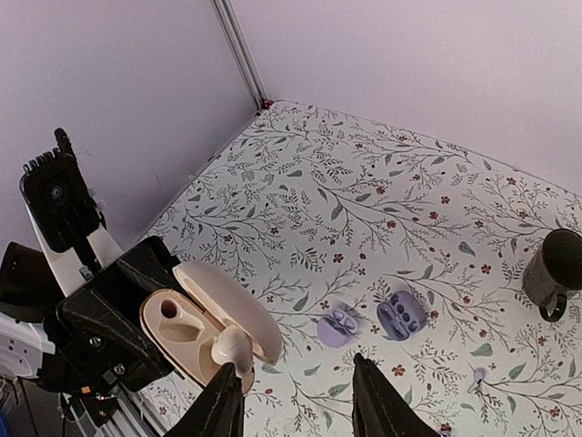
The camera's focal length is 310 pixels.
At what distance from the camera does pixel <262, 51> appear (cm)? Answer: 69.1 cm or so.
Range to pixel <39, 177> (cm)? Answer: 12.5 cm from the camera.
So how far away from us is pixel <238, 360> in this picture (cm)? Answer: I'd estimate 9.8 cm.
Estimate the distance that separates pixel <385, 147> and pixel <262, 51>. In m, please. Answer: Around 0.386 m, point to point.
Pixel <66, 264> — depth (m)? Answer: It's 0.158 m away.
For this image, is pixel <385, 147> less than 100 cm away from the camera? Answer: yes
